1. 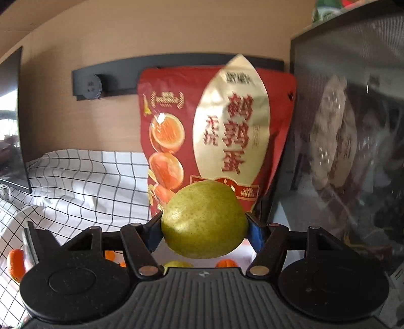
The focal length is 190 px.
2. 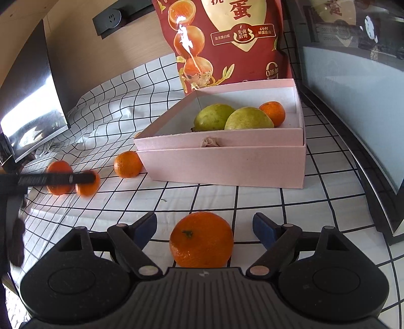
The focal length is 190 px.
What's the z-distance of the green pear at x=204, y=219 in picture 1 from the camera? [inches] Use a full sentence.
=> The range from the camera to the green pear at x=204, y=219 in picture 1 is 4.1 inches.
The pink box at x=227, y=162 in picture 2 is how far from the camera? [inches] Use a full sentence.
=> The camera is separated from the pink box at x=227, y=162 in picture 2 by 7.4 inches.
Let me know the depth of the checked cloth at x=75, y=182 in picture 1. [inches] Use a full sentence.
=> The distance from the camera to the checked cloth at x=75, y=182 in picture 1 is 17.1 inches.
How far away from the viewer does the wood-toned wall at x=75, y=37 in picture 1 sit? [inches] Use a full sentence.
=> The range from the camera to the wood-toned wall at x=75, y=37 in picture 1 is 12.1 inches.
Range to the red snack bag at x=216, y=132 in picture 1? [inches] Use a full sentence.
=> From where the picture was taken, the red snack bag at x=216, y=132 in picture 1 is about 11.2 inches away.
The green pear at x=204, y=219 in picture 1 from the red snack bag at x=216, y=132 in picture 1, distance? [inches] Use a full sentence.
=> The distance from the green pear at x=204, y=219 in picture 1 to the red snack bag at x=216, y=132 in picture 1 is 7.9 inches.
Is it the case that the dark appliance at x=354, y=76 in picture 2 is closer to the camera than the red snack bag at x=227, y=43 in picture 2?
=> yes
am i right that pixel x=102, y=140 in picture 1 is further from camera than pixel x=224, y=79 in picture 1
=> yes
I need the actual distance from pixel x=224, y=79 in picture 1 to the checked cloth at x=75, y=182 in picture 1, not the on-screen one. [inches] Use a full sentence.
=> Pixel x=224, y=79 in picture 1 and the checked cloth at x=75, y=182 in picture 1 sit about 18.0 inches from each other.
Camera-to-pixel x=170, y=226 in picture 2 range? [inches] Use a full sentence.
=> Looking through the camera, pixel x=170, y=226 in picture 2 is about 7.4 inches away.
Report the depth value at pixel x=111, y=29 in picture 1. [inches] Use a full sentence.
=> In camera coordinates, pixel x=111, y=29 in picture 1 has a depth of 11.9 inches.
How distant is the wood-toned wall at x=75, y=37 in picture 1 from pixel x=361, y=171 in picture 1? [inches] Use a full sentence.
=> Pixel x=361, y=171 in picture 1 and the wood-toned wall at x=75, y=37 in picture 1 sit about 24.7 inches from each other.
